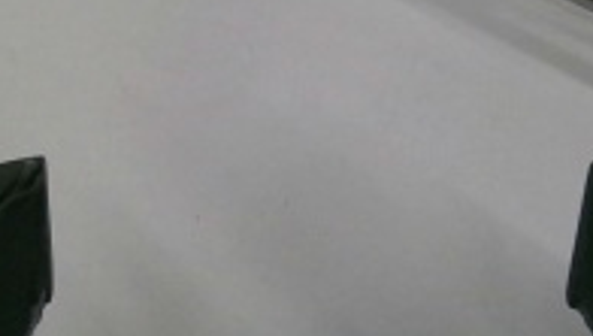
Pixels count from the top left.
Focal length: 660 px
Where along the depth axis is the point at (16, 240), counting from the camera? The camera is 7.8 centimeters from the point at (16, 240).
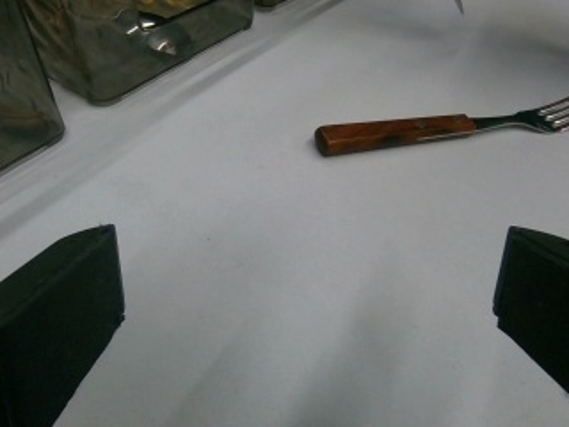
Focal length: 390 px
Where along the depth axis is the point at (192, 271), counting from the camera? The camera is 15.3 centimeters from the point at (192, 271).
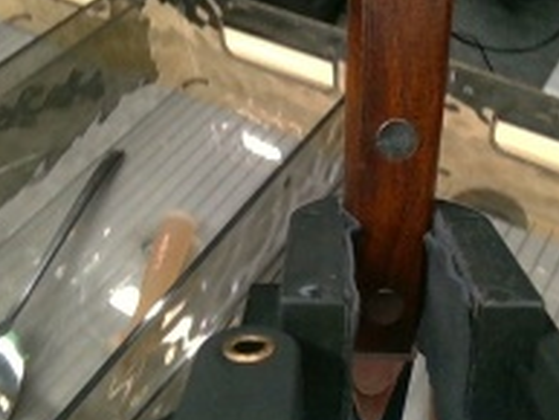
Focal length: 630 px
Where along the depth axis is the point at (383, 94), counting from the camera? The camera is 7.9 centimeters from the point at (383, 94).
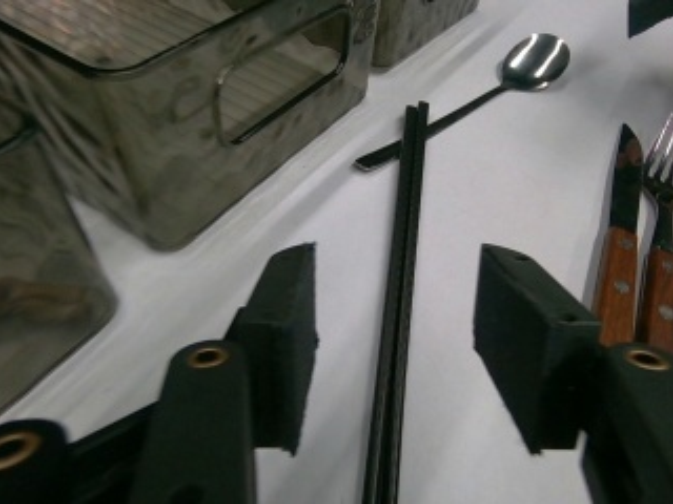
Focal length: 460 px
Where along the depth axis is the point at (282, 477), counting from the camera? The camera is 13.6 centimeters from the point at (282, 477).
